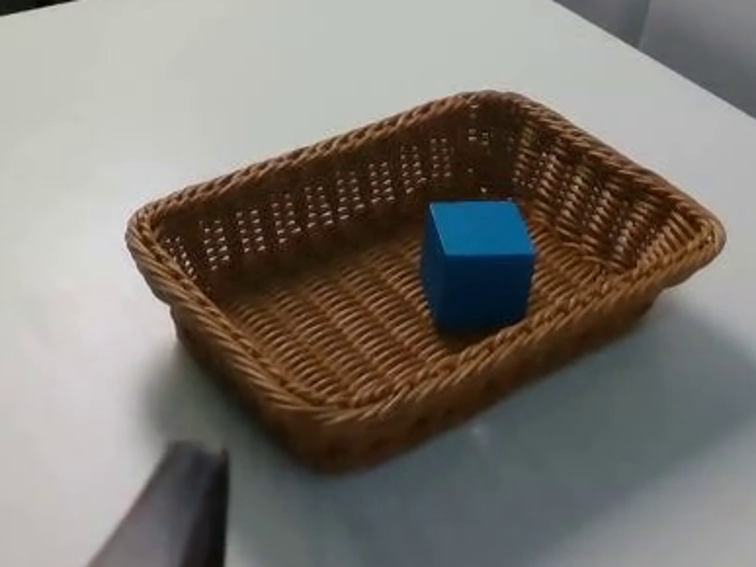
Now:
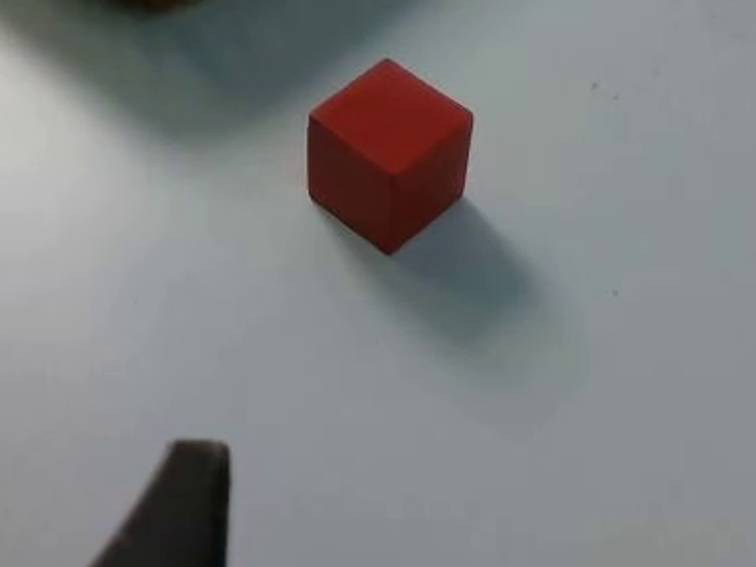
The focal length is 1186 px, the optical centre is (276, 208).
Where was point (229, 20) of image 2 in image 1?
[399, 500]
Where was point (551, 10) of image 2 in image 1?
[748, 563]
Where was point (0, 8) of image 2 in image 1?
[170, 438]
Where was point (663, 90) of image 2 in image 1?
out of view
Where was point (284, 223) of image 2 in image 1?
out of view
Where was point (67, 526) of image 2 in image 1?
out of view
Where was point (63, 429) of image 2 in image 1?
out of view
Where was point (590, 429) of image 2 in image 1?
out of view
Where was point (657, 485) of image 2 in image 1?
out of view
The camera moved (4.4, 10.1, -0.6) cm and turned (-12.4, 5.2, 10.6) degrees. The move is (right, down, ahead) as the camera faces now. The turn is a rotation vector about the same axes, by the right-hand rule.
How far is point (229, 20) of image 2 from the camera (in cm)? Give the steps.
Match in image 1: (399, 500)
Lens distortion: small
Without the rotation = (399, 500) rotated by (12.4, -5.2, -10.6) degrees = (316, 221)
Disparity in y = 221 - 20 = 201 px
Pixels from centre = 221 - 208 = 13 px
Depth = (focal length * move down - pixels from centre * move ahead) / disparity = (1186 * 10.1 - 13 * (-0.6)) / 201 = (11978.6 - (-7.8)) / 201 = 11986.4 / 201 = 59.6 cm
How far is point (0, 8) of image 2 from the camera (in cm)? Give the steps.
Match in image 1: (170, 438)
Lens distortion: small
Without the rotation = (170, 438) rotated by (12.4, -5.2, -10.6) degrees = (84, 206)
Disparity in y = 206 - 8 = 198 px
Pixels from centre = 206 - 208 = -2 px
Depth = (focal length * move down - pixels from centre * move ahead) / disparity = (1186 * 10.1 - (-2) * (-0.6)) / 198 = (11978.6 - 1.2) / 198 = 11977.4 / 198 = 60.5 cm
